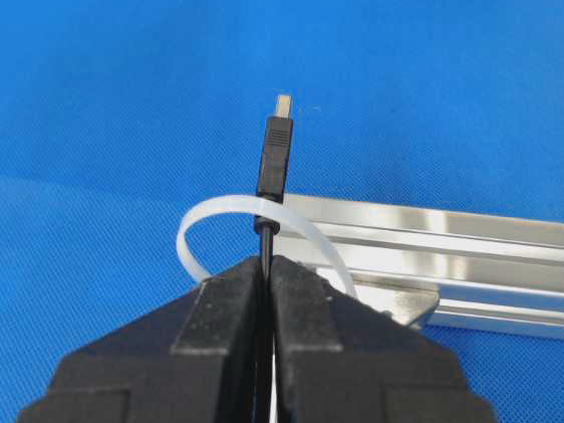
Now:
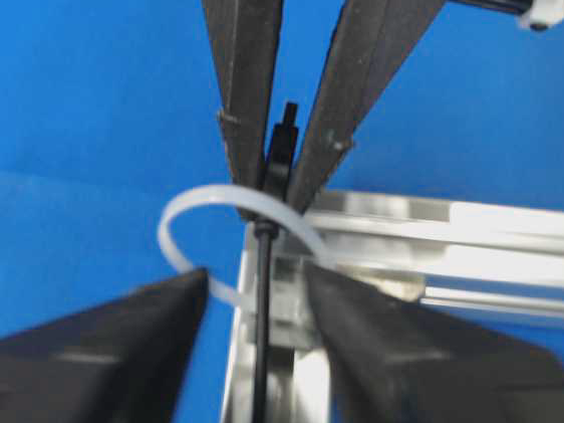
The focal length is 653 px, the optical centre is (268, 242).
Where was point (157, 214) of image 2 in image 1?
[170, 223]
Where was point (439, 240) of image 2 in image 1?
[450, 250]
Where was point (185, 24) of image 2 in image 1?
[196, 35]
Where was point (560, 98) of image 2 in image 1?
out of view
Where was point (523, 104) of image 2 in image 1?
[531, 115]
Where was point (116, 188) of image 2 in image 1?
[131, 197]
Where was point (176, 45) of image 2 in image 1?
[188, 56]
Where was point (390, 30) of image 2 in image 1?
moved
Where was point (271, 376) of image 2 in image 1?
hidden
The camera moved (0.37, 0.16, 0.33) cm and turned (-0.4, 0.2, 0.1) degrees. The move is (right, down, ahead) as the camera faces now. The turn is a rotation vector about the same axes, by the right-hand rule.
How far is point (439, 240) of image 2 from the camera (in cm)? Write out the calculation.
In image 1: (450, 250)
Lens distortion: small
Corrected for the turn = (450, 250) rotated by (0.4, -0.2, -0.1) degrees = (448, 245)
Disparity in x = 448 − 439 = 9 px, too small to triangulate
Depth by eye ≈ 19.8 cm
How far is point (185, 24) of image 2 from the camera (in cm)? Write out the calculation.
In image 1: (196, 35)
Lens distortion: small
Corrected for the turn = (196, 35) rotated by (0.4, -0.2, -0.1) degrees = (193, 30)
Disparity in x = 193 − 185 = 8 px, too small to triangulate
Depth by eye ≈ 29.7 cm
